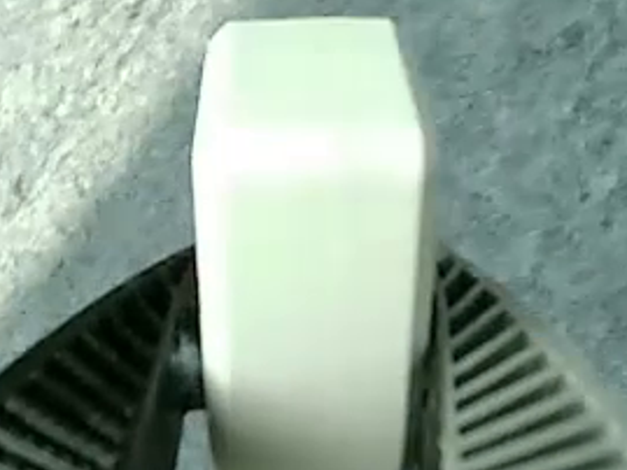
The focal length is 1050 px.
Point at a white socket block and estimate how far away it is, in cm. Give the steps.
Location: (315, 238)
Opposite edges: (200, 284), (433, 274)
Apparent span = sqrt((433 - 200)**2 + (284 - 274)**2) = 233 px
Actual span ~ 2.3 cm
Depth = focal length * actual span / apparent span = 1050 * 2.3 / 233 = 10.4 cm
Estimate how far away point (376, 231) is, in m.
0.100
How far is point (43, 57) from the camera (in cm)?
25.1
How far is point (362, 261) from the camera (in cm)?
10.2
